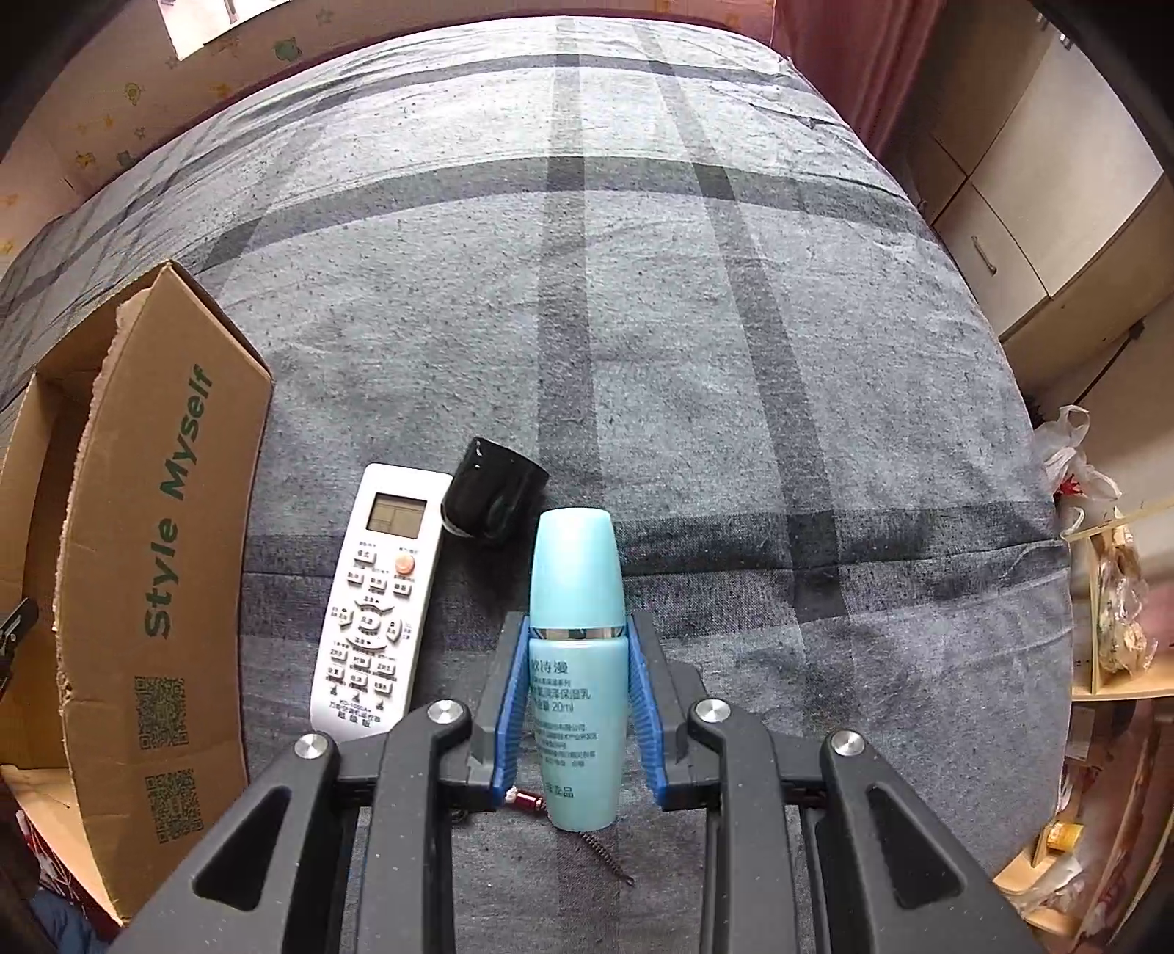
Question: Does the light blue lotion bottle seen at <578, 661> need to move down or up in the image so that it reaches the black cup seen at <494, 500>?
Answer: Up

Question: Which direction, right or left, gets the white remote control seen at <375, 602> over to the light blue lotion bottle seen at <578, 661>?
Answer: Right

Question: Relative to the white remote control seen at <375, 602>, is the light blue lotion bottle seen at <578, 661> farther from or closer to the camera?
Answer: Closer

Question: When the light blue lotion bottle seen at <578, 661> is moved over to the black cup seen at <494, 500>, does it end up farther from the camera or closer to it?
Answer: Farther

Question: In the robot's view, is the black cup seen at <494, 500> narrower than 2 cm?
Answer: No

